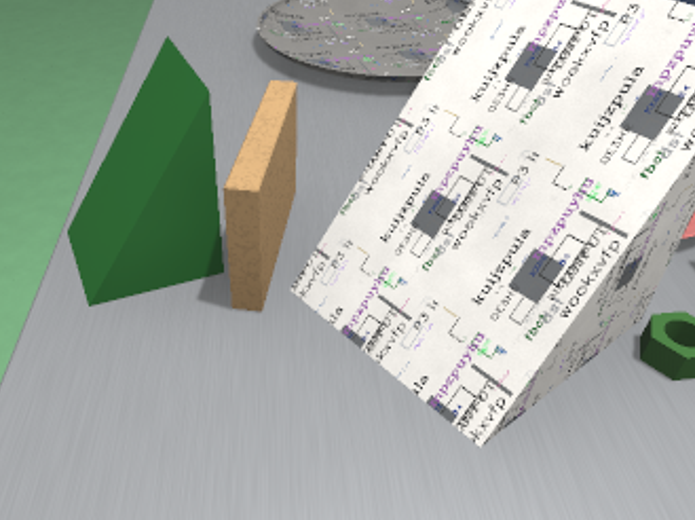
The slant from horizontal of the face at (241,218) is 90°.
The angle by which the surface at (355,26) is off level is 0°.
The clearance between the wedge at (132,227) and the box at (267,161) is 0.9 centimetres.
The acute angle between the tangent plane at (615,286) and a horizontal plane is 90°.
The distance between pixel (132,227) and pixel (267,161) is 6.4 centimetres.
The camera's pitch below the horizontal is 38°.
